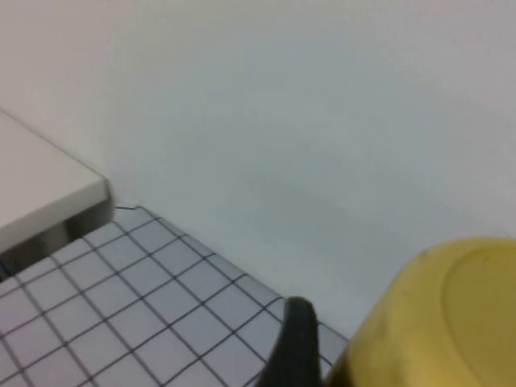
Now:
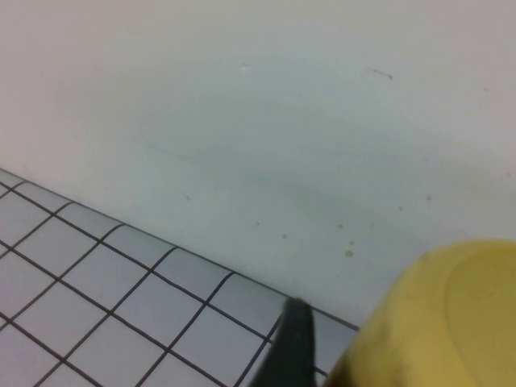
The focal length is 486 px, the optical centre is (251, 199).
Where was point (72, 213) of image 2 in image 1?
[245, 284]
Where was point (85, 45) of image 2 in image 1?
[286, 180]
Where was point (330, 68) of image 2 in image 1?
[459, 227]
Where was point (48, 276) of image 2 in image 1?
[229, 330]
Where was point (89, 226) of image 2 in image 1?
[257, 296]
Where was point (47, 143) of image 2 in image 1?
[238, 233]
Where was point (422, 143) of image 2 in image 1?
out of view
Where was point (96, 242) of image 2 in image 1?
[262, 310]
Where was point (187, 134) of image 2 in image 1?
[346, 246]
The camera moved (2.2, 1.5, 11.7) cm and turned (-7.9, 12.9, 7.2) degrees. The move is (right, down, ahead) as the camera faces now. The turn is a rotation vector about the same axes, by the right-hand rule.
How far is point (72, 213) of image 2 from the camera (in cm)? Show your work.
Match in image 1: (245, 284)
Lens distortion: small
Without the rotation = (245, 284) rotated by (7.9, -12.9, -7.2) degrees = (141, 224)
Disparity in x = 141 - 72 = 69 px
Pixels from centre = 141 - 251 = -110 px
Depth = (focal length · move right - pixels from centre · move ahead) / disparity = (486 · 2.2 - (-110) · 11.7) / 69 = (1069.2 - (-1287)) / 69 = 2356.2 / 69 = 34.1 cm
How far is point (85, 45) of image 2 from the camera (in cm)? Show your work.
Match in image 1: (286, 180)
Lens distortion: small
Without the rotation = (286, 180) rotated by (7.9, -12.9, -7.2) degrees = (169, 114)
Disparity in x = 169 - 85 = 84 px
Pixels from centre = 169 - 251 = -82 px
Depth = (focal length · move right - pixels from centre · move ahead) / disparity = (486 · 2.2 - (-82) · 11.7) / 84 = (1069.2 - (-959.4)) / 84 = 2028.6 / 84 = 24.1 cm
